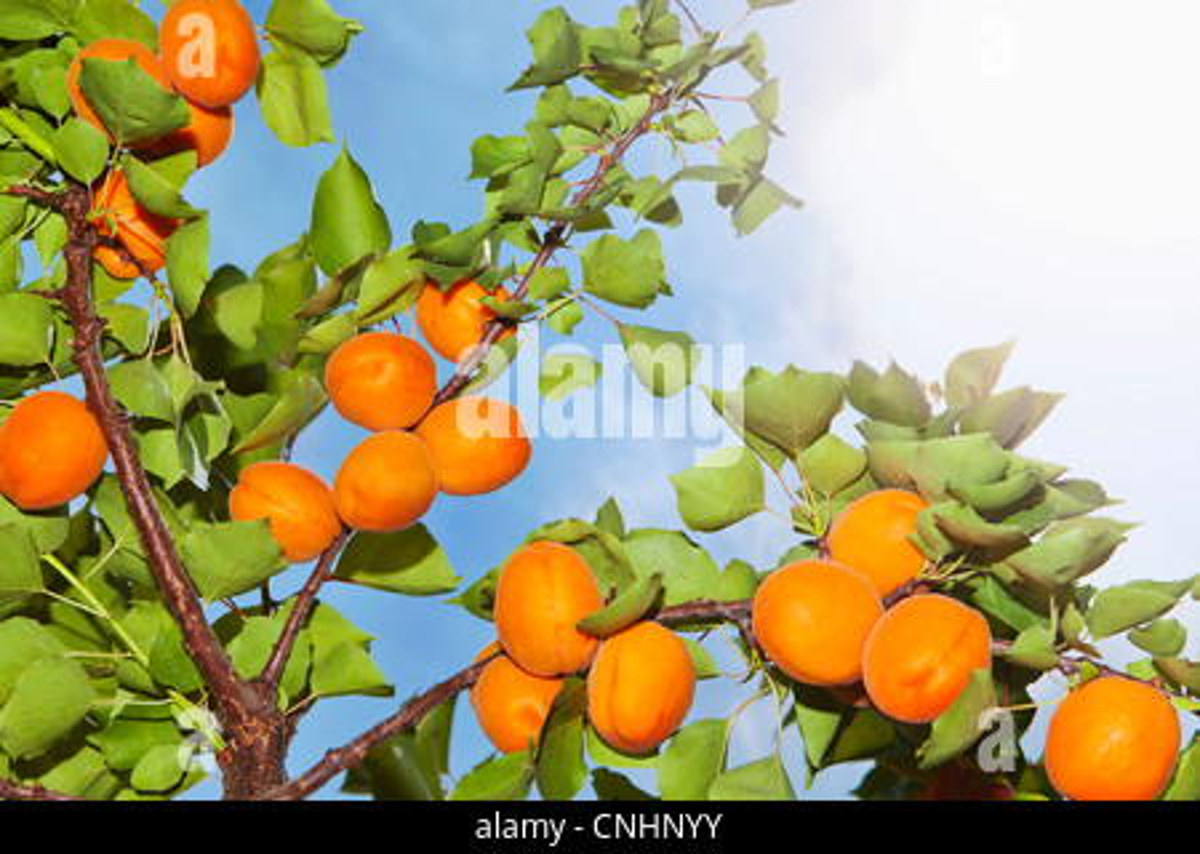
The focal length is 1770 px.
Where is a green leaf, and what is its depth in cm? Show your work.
Position in the image: (785, 406)
Edges: (718, 409), (844, 404)
Size in the image = √((844 − 718)² + (409 − 404)²) = 126 px
Real size ≈ 4.5 cm
Distance = focal length × real size ÷ size in the image = 1770 × 4.5 ÷ 126 = 63.2 cm
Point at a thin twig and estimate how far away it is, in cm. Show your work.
Position in the image: (553, 244)
Edges: (436, 404), (673, 86)
Size in the image = √((673 − 436)² + (404 − 86)²) = 397 px
Real size ≈ 16.2 cm
Distance = focal length × real size ÷ size in the image = 1770 × 16.2 ÷ 397 = 72.2 cm
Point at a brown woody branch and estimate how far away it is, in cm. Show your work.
Position in the image: (137, 492)
Edges: (30, 188), (249, 791)
Size in the image = √((249 − 30)² + (791 − 188)²) = 642 px
Real size ≈ 24.3 cm
Distance = focal length × real size ÷ size in the image = 1770 × 24.3 ÷ 642 = 67.0 cm
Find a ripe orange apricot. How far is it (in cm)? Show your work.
Position in the image: (1113, 740)
Edges: (1046, 764), (1177, 719)
Size in the image = √((1177 − 1046)² + (764 − 719)²) = 139 px
Real size ≈ 4.7 cm
Distance = focal length × real size ÷ size in the image = 1770 × 4.7 ÷ 139 = 59.8 cm
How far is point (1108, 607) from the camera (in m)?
0.610
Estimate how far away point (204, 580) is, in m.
0.676
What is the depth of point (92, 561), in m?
0.752
